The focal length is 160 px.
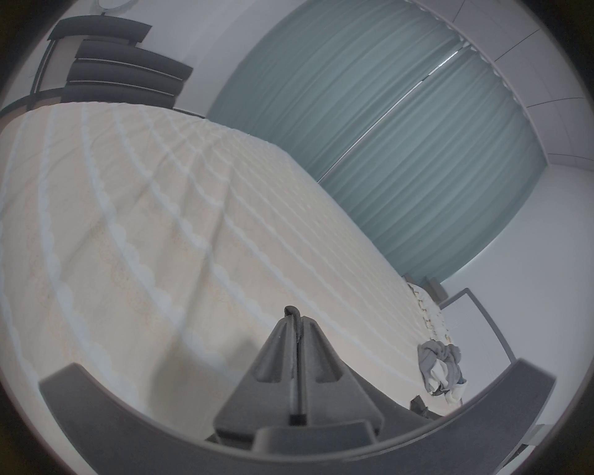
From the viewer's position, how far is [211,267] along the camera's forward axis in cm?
17.5

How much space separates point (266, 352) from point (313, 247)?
1.116 ft

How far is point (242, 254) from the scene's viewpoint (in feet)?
0.737

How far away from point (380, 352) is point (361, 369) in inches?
4.36

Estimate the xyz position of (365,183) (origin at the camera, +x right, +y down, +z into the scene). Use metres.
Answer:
(0.617, -0.482, 1.330)

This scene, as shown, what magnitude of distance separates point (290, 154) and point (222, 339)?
1590 millimetres

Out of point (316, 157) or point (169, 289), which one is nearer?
point (169, 289)

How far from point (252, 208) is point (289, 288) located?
0.577ft

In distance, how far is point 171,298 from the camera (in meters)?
0.122

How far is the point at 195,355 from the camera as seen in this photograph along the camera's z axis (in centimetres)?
10.7

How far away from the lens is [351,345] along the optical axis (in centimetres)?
24.9

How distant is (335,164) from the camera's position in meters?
1.353

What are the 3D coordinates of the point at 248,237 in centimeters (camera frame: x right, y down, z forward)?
(-7.8, 0.0, 25.8)

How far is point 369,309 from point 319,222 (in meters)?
0.320

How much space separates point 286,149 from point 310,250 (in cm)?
138.6

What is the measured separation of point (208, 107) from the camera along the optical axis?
60.89 inches

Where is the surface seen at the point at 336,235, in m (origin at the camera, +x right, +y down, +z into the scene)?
(0.150, -0.007, 0.590)

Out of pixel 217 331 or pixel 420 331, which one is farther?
pixel 420 331

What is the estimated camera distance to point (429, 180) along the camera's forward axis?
112.5 cm

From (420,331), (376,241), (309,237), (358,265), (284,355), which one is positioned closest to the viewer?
(284,355)

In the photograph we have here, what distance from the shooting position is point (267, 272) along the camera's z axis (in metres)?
0.237

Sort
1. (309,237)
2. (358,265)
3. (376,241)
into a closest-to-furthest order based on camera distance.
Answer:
(309,237), (358,265), (376,241)
